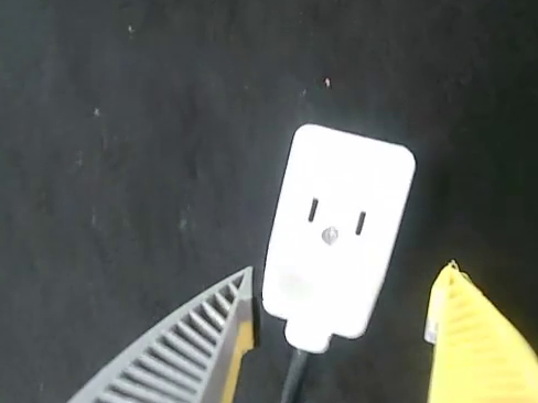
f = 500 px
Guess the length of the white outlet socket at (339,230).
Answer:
59 mm or so.
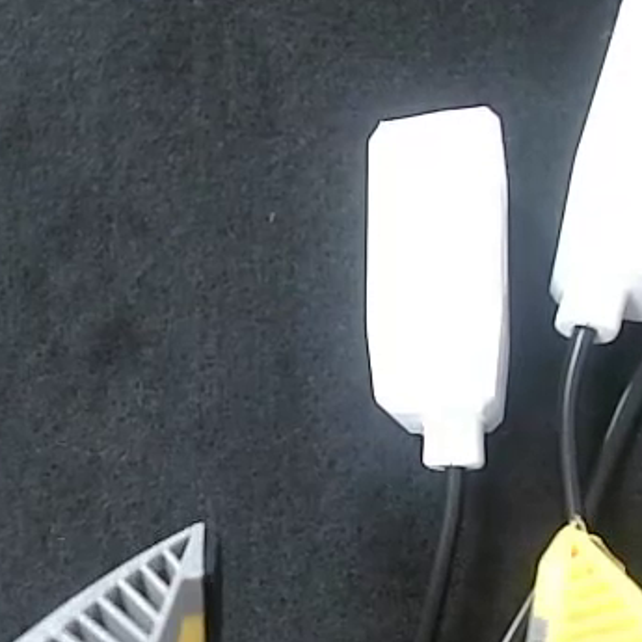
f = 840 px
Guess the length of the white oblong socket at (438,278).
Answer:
58 mm or so.
